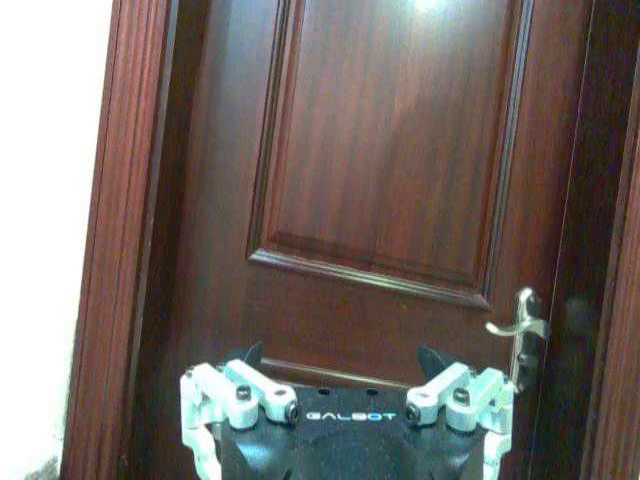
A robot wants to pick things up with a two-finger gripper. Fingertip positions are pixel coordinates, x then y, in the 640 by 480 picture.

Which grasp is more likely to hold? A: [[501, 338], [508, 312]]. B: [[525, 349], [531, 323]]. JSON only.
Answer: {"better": "A", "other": "finger_hits_object"}

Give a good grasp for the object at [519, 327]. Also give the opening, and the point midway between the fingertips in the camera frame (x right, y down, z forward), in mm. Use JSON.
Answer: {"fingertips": [[503, 310], [509, 340]], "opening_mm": 42, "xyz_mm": [324, 110, 574]}

